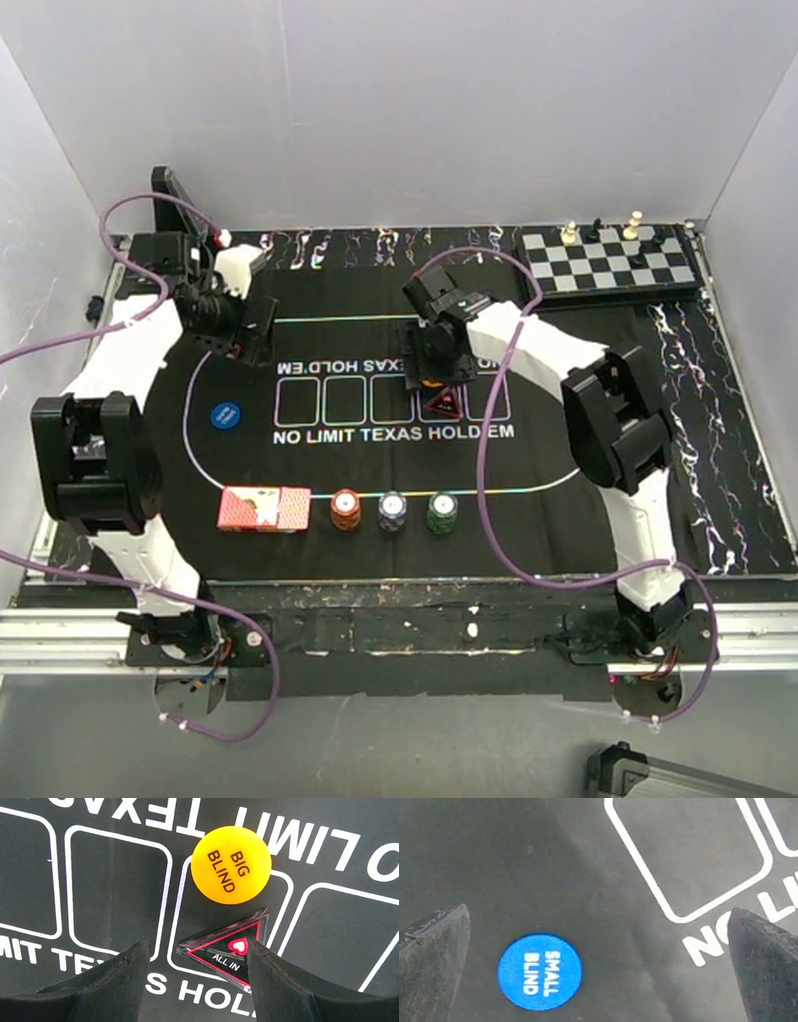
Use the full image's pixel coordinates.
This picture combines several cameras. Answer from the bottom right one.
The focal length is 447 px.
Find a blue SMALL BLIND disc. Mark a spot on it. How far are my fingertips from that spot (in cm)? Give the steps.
Where the fingertips would meet: at (597, 917), depth: about 14.9 cm
Blue SMALL BLIND disc: at (540, 972), depth: about 26.6 cm
Ahead = object depth - fingertip depth = 26.6 - 14.9 = 11.7 cm
Right of the fingertips: about -3.6 cm
Down from the fingertips: about 4.7 cm
Straight-line distance = sqrt(ahead^2 + right^2 + down^2) = sqrt(11.7^2 + (-3.6)^2 + 4.7^2) = 13.1 cm
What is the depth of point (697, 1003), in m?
0.288
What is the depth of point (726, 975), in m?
0.286
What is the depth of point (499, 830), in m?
0.246
